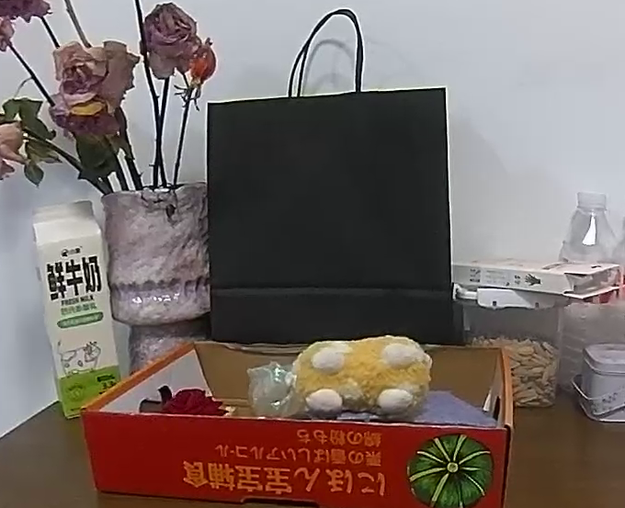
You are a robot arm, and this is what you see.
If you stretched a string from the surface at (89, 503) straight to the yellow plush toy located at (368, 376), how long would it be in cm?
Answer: 24.4
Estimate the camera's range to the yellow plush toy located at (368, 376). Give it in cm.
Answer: 48.3
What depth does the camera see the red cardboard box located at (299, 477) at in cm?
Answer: 46.6
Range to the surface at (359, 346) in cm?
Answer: 49.9
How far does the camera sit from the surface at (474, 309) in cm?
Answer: 67.7
